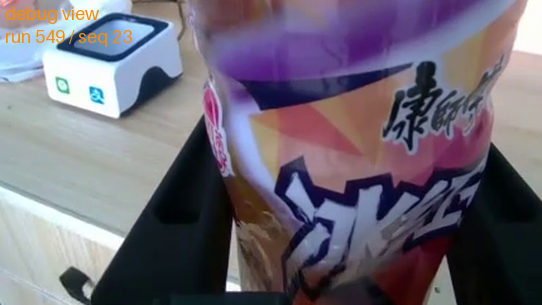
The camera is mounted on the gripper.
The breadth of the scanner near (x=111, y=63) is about 140 mm.
